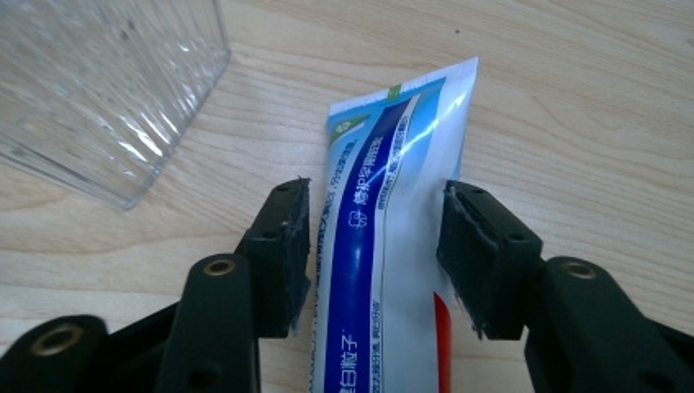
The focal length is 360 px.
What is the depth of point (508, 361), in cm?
12.1
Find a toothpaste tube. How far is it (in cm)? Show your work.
Location: (396, 128)
Endpoints: (321, 219), (437, 229)
Size in the image = √((437 − 321)² + (229 − 219)²) = 116 px
Actual size ≈ 3.1 cm
Depth = focal length × actual size / size in the image = 360 × 3.1 / 116 = 9.6 cm
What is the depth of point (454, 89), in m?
0.11
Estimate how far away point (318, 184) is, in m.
0.14
